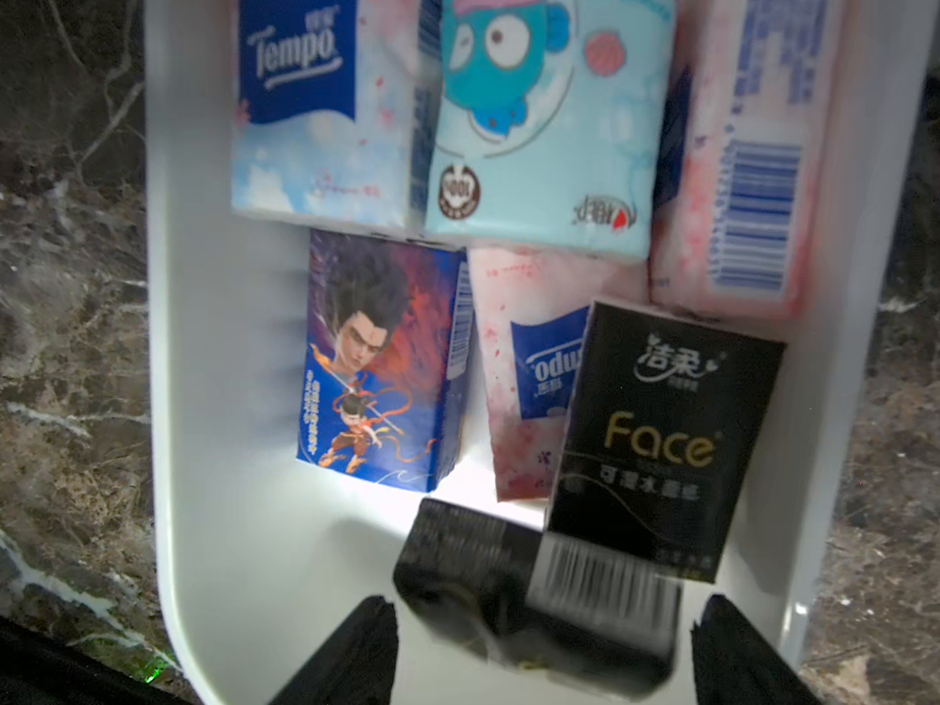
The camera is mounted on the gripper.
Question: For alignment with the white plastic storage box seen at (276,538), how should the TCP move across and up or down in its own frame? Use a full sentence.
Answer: It's 8.6 centimetres to the left and 2.7 centimetres down in the gripper's frame.

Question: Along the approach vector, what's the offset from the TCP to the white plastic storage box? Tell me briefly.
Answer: That'd be 4.2 centimetres.

